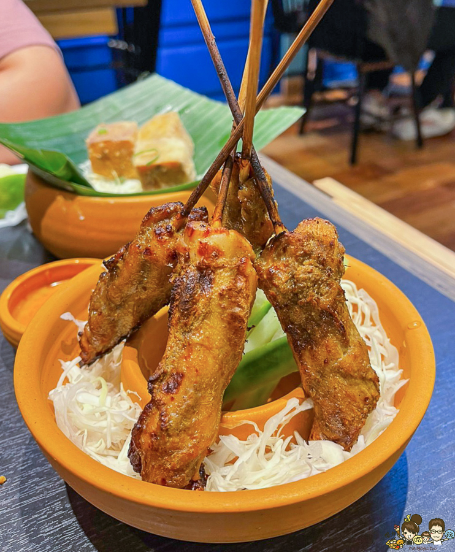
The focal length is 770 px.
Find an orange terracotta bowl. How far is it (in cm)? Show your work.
Pixel: (222, 506)
Opposite edges: (32, 433), (412, 433)
Span in the image = 412 − 32 = 380 px
Physical span ≈ 15.7 cm
Depth = focal length × physical span / span in the image = 770 × 15.7 / 380 = 31.8 cm
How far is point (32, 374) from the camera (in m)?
0.362
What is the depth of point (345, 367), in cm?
34.5
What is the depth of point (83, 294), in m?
0.424
